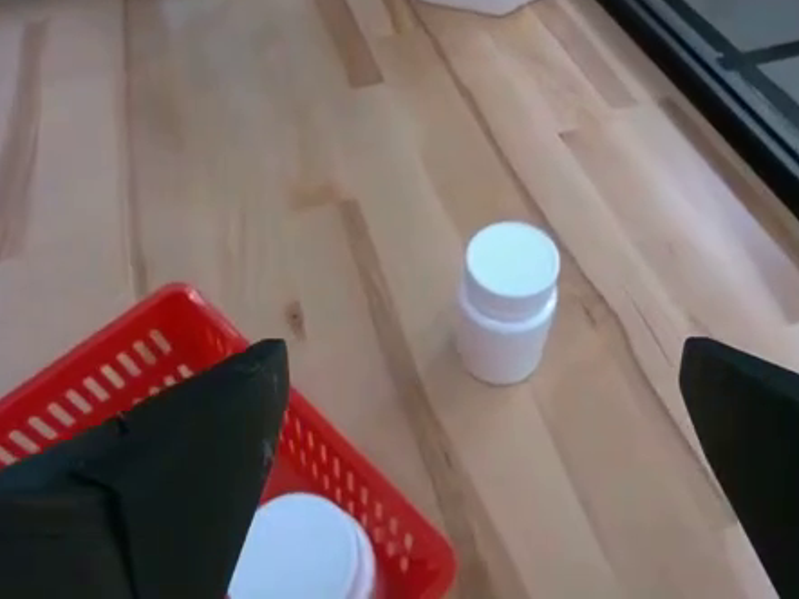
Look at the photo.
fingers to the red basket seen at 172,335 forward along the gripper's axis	11.7 cm
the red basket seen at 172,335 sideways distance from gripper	Left by 12.1 cm
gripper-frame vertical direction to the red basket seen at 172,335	Down
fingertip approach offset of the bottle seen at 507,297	10.2 cm
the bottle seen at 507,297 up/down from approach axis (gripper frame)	Down by 2.9 cm
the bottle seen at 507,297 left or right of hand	Right
